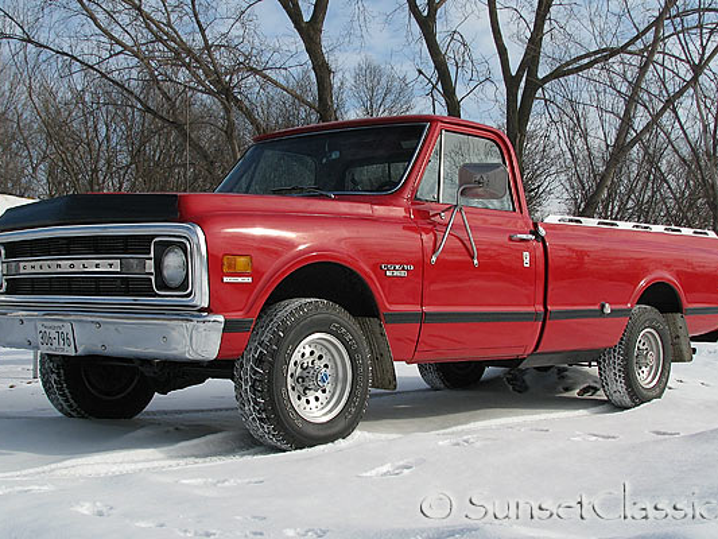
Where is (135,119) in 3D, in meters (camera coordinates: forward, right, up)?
(18.42, -4.81, 3.23)

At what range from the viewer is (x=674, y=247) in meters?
7.08

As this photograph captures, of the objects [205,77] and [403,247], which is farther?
[205,77]

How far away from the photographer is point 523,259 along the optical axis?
571cm

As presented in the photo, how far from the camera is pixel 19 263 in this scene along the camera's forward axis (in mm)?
4770

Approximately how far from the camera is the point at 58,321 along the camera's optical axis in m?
4.37

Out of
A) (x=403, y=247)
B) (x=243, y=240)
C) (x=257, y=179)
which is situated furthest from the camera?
(x=257, y=179)

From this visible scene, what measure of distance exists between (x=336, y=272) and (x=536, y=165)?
12.6 m

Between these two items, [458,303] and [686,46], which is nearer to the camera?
[458,303]

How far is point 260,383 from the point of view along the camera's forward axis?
4.20m

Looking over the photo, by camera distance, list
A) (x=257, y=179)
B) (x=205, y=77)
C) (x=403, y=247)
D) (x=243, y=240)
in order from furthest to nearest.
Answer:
1. (x=205, y=77)
2. (x=257, y=179)
3. (x=403, y=247)
4. (x=243, y=240)

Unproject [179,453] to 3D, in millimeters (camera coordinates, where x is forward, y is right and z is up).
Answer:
(4407, -923, -947)

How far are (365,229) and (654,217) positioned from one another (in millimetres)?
14527

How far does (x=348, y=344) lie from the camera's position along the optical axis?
14.9 feet

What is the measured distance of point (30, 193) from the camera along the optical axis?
947 inches

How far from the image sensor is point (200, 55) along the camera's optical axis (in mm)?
11718

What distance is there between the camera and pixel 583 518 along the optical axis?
2.98 metres

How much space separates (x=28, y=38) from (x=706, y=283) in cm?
997

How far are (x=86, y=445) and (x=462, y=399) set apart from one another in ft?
11.1

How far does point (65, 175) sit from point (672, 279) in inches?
601

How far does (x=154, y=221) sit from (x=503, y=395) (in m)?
4.18

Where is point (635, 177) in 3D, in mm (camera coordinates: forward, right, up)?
(17382, 5598, 1871)

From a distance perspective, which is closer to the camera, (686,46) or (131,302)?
(131,302)
